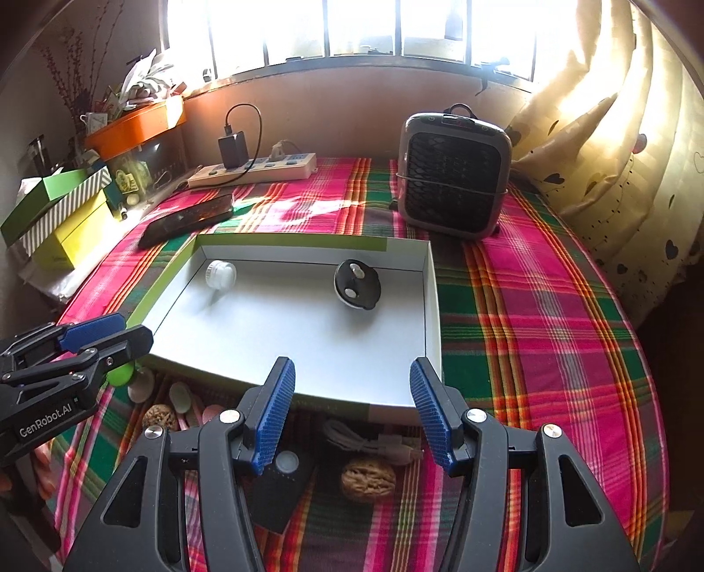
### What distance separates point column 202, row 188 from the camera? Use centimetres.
Its depth is about 44.5 cm.

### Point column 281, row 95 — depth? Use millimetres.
Around 449 mm.

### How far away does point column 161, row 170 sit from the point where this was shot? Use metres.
0.484 m from the camera.

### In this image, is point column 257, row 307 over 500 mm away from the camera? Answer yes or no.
No.

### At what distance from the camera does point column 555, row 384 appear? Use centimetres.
The depth is 16.1 cm.

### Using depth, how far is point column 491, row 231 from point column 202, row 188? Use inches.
I get 19.7 in.

